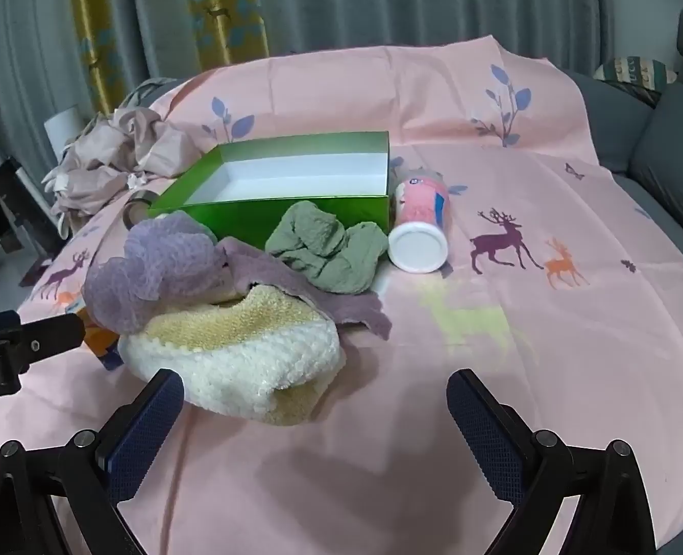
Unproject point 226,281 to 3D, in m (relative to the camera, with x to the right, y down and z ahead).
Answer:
(-0.084, 0.003, 0.219)

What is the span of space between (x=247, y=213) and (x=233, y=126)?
400 millimetres

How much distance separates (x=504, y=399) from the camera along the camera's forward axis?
0.621ft

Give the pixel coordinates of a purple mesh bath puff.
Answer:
(155, 263)

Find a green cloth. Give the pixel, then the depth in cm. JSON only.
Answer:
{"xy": [326, 247], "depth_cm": 26.7}

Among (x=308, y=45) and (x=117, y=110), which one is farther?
(x=308, y=45)

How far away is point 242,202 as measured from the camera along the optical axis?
28.8 cm

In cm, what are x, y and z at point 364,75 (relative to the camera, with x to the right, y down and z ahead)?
(5.4, -40.3, 53.7)

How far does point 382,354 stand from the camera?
23.1cm

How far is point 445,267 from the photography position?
29.9cm

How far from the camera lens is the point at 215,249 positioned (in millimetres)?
186

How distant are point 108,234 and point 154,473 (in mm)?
403

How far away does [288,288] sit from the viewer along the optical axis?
0.20 m

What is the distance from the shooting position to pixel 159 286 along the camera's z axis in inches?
6.32

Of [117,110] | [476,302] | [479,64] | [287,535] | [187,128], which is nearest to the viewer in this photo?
[287,535]

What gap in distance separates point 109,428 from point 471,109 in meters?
0.69

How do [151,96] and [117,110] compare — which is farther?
[151,96]

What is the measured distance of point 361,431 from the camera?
0.19 m

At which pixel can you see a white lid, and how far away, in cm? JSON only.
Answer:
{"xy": [421, 229], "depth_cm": 26.6}

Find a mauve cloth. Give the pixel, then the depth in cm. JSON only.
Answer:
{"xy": [299, 288], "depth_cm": 20.5}

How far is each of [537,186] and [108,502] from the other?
1.822ft
